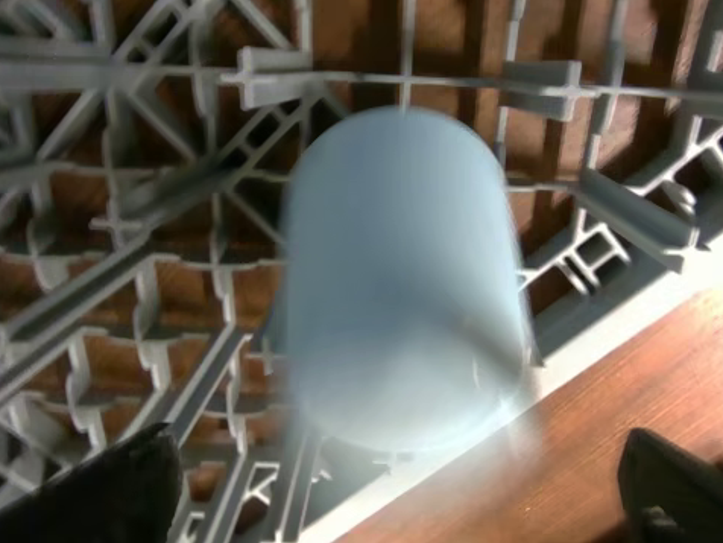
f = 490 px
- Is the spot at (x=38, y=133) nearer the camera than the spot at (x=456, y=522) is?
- Yes.
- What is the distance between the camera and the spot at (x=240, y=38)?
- 0.190 m.
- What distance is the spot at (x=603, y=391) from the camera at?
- 0.253 m.
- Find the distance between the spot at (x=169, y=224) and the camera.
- 0.217 m.
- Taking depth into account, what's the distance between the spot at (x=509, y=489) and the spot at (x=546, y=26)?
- 0.241 m.
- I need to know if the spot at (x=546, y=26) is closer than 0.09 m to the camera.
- No.
